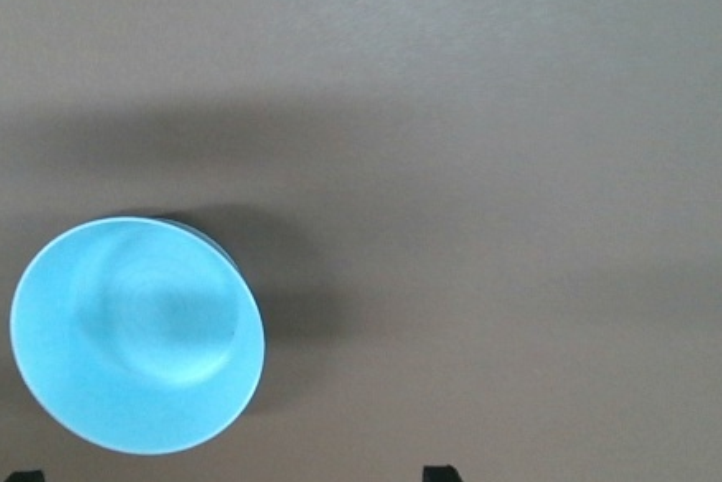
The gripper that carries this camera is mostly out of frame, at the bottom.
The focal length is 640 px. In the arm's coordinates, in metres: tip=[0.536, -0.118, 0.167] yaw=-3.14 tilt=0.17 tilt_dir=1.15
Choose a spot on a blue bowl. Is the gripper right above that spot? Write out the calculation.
Blue bowl: at (135, 324)
Where the gripper would land: (278, 270)
Error right in the image ≈ -0.078 m
Error up in the image ≈ -0.031 m
Image right, in the arm's axes = (cos(yaw), sin(yaw)) = (cos(-3.14), sin(-3.14)) = (-1.000, -0.002)
Image up, in the arm's axes = (-sin(yaw), cos(yaw)) = (0.002, -1.000)
Move = error right × image right + error up × image up = -0.078 × (-1.000, -0.002) + (-0.031) × (0.002, -1.000) = (0.078, 0.031) m
New position = tip + move = (0.536, -0.118) + (0.078, 0.031) = (0.614, -0.087) m
Length of the move = √(0.078² + 0.031²) = 0.084 m
Lined up (within 0.02 m)? 0.084 ≥ 0.02, so no
